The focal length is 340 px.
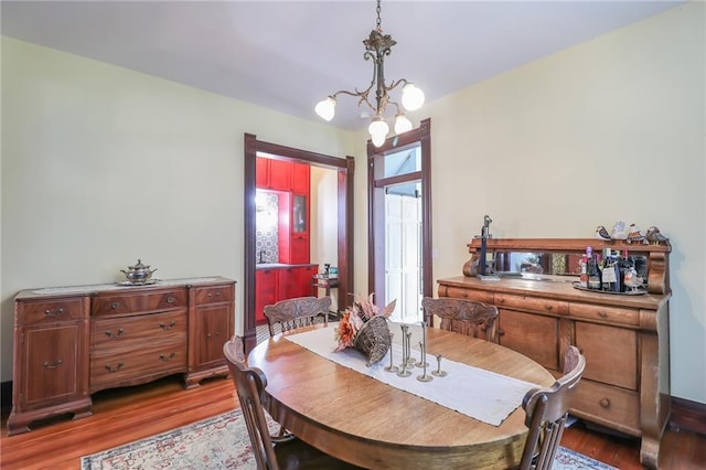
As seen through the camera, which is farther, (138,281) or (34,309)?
(138,281)

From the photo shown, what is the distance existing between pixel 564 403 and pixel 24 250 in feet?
12.0

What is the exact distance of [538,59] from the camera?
298 cm

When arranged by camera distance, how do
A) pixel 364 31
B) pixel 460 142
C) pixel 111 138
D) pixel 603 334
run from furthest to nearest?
pixel 460 142 > pixel 111 138 > pixel 364 31 > pixel 603 334

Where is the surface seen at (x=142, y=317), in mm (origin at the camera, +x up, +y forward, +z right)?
(-681, 2787, -1741)

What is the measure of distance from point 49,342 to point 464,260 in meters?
3.56

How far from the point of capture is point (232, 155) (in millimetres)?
3762

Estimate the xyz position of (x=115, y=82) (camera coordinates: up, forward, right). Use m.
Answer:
(1.40, 3.08, -2.18)

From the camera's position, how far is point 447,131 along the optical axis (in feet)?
12.2

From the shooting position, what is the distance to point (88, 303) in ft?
8.32

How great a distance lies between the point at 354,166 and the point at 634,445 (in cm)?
398

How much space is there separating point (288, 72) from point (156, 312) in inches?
96.3

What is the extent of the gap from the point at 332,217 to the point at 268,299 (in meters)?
1.73

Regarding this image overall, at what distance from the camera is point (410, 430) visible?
37.4 inches

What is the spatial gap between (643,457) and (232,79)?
422cm

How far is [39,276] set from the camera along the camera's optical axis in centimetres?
272

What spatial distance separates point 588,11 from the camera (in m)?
2.35

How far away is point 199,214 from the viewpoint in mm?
3529

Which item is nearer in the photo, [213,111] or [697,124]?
[697,124]

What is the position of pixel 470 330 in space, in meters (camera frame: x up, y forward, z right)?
(-0.62, 2.17, 0.76)

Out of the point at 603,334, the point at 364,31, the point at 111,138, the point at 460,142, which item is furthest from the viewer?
the point at 460,142

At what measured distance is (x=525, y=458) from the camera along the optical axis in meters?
0.87

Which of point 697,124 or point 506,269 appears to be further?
point 506,269
